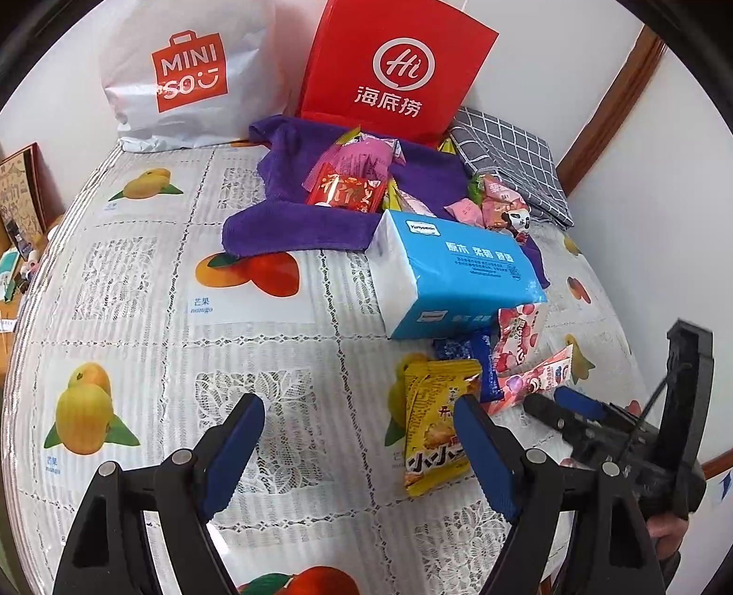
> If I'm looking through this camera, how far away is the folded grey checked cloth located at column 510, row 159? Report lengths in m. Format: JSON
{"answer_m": 0.48}
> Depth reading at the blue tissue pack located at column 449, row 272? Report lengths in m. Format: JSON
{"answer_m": 0.20}
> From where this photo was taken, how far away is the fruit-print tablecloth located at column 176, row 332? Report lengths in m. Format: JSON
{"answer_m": 0.16}
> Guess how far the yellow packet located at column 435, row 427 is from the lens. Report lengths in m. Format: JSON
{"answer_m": 0.15}
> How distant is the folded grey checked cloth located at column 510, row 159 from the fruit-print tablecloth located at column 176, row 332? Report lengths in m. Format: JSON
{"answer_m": 0.61}
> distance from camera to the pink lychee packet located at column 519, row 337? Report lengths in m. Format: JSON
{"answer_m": 0.22}
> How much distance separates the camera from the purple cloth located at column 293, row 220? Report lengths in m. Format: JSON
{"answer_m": 0.22}
